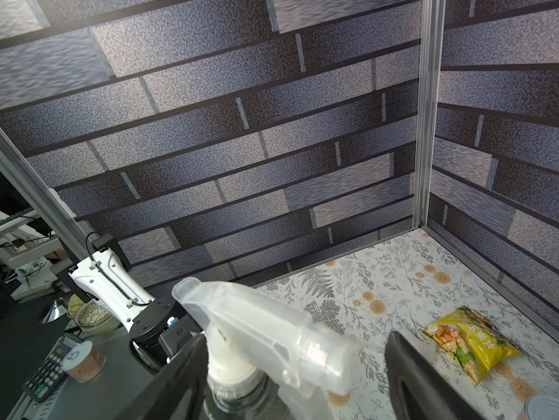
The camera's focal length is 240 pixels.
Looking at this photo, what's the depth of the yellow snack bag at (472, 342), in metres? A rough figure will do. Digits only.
0.45

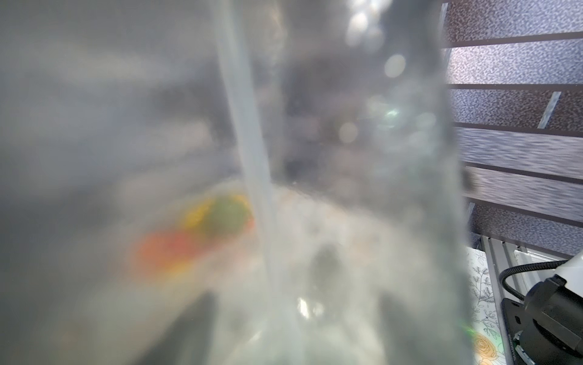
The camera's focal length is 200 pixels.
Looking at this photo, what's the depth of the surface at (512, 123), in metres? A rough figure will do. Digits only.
0.47

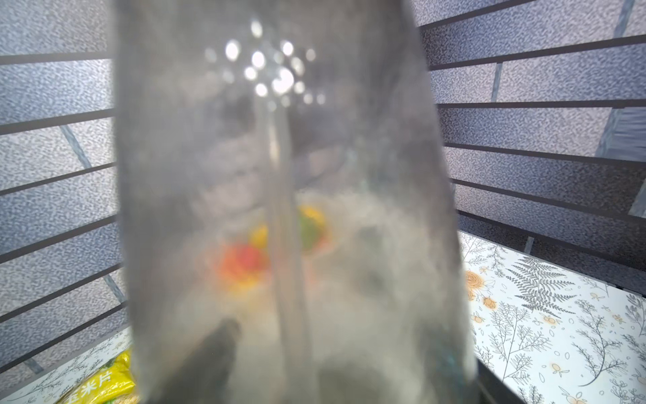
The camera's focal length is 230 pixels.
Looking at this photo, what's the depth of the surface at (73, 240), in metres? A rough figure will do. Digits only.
0.43

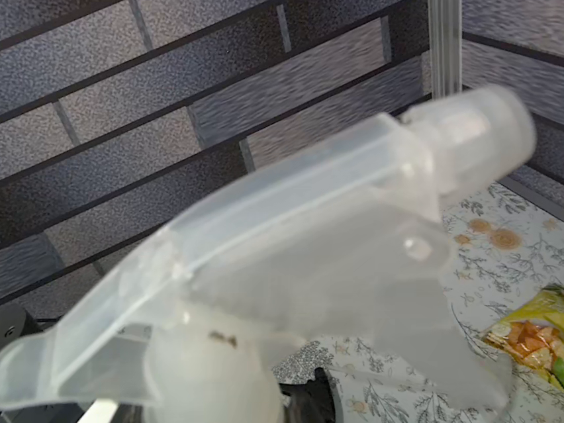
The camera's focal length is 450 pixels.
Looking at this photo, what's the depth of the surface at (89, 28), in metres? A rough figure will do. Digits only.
0.55

